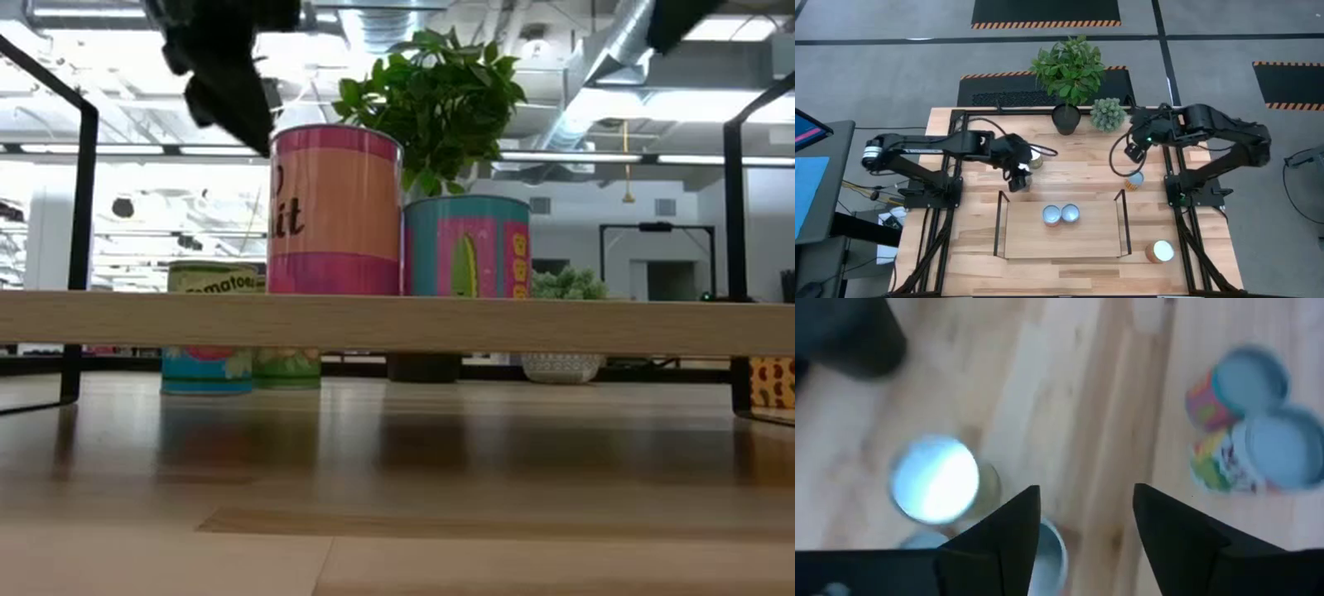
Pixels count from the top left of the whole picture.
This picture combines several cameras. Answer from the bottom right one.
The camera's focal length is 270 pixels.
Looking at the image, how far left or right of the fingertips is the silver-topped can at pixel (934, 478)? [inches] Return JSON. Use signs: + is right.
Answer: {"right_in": -4.2}
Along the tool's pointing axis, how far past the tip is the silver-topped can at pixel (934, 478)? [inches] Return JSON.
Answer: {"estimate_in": 3.3}
